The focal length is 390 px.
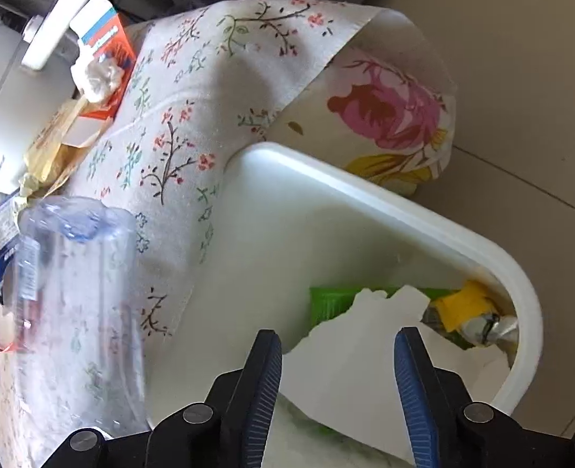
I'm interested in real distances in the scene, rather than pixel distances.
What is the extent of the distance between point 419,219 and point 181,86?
16.9 centimetres

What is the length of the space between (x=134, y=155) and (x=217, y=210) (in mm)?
73

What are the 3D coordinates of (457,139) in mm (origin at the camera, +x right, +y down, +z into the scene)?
(203, -115, 432)

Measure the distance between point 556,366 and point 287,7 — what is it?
40.0cm

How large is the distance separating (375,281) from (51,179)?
343 mm

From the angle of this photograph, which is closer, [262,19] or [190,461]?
[190,461]

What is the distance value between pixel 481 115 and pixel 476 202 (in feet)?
0.37

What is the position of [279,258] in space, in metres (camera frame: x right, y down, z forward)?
(-0.007, 0.020, 0.324)

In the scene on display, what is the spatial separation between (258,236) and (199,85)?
0.12m

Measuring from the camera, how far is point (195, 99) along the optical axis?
0.22 meters

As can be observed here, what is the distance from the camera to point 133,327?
0.793 feet

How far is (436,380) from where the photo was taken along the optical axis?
0.240 feet

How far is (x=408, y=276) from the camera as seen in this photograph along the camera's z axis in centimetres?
37.3

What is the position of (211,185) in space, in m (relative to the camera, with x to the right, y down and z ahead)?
(-0.047, -0.030, 0.241)

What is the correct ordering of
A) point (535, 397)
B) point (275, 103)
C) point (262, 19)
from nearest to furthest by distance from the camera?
point (262, 19)
point (275, 103)
point (535, 397)

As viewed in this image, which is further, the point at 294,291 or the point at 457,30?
the point at 457,30

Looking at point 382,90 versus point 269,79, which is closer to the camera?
point 269,79

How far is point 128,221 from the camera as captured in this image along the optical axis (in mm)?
232

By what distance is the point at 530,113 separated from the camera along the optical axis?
377mm

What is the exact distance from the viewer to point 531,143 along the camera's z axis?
0.37 metres

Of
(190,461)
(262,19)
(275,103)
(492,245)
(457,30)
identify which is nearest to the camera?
(190,461)

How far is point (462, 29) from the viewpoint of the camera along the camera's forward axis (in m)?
0.45

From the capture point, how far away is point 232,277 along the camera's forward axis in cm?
30.2
